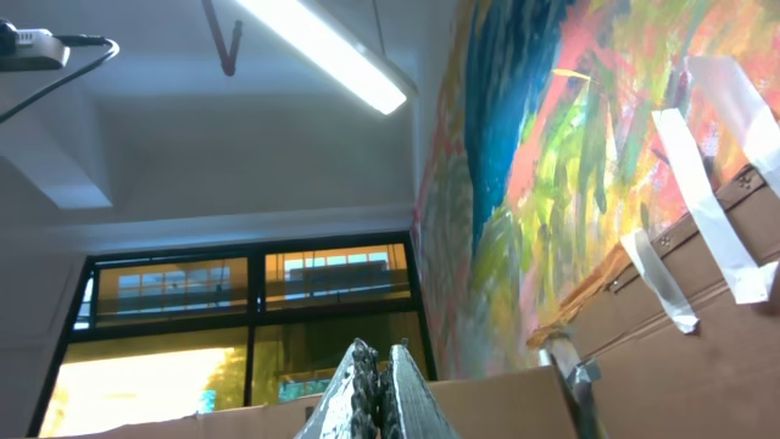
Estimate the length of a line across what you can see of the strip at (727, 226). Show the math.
Real size ≈ 30.4 cm
Edges: (666, 110), (766, 300)
Size in pixels = √((766 - 666)² + (300 - 110)²) = 215 px
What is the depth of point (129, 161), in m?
3.181
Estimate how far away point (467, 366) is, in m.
1.849
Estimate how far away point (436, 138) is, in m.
2.294
